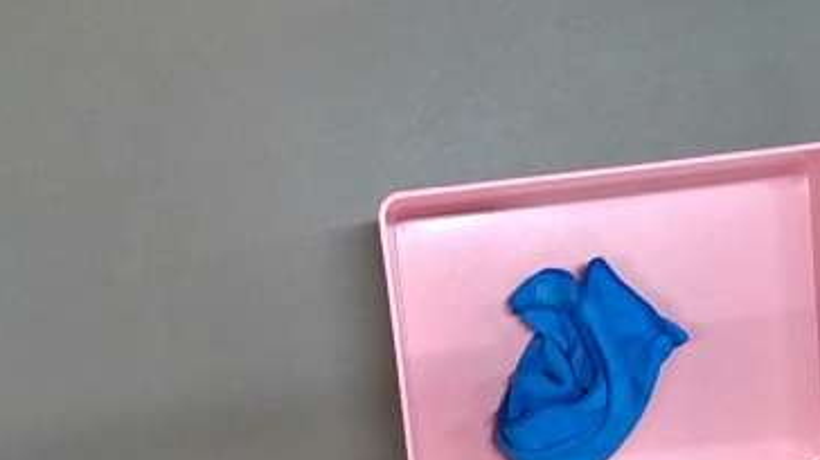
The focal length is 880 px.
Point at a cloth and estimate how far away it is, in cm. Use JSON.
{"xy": [582, 386], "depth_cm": 61.9}
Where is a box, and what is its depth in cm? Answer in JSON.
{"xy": [776, 427], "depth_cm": 64.3}
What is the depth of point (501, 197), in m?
0.596
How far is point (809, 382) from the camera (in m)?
0.637
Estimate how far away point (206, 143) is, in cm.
61.9
